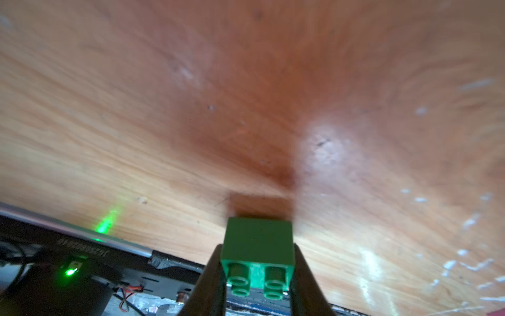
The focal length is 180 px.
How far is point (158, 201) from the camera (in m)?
0.09
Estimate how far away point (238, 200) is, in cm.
8.6
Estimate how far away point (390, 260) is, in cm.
11.1
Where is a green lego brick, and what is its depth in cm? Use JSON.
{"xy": [258, 249], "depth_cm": 8.0}
